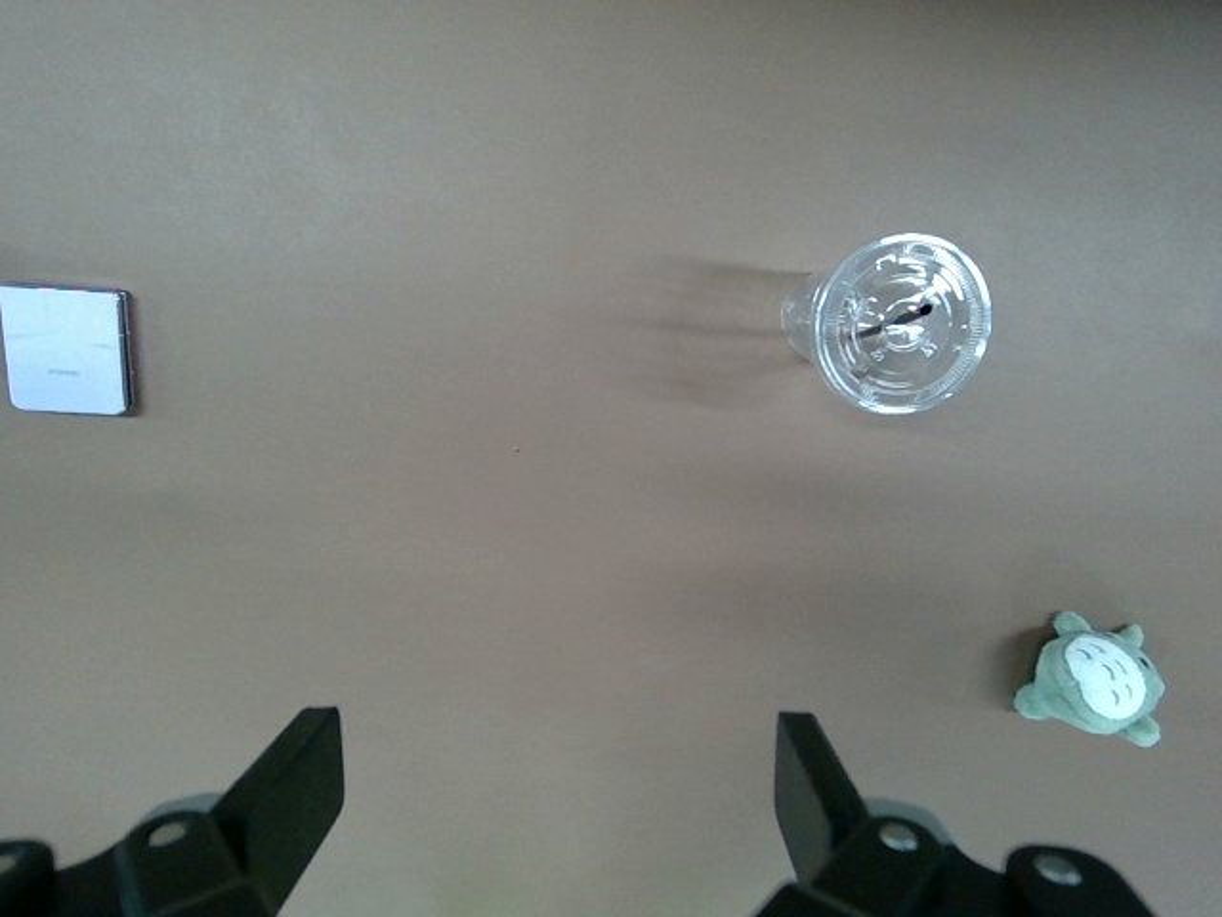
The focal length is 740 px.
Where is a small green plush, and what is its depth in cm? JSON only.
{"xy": [1096, 682], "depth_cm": 55.0}
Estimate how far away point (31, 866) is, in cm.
10.4
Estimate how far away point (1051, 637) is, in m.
0.608
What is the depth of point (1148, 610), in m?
0.607
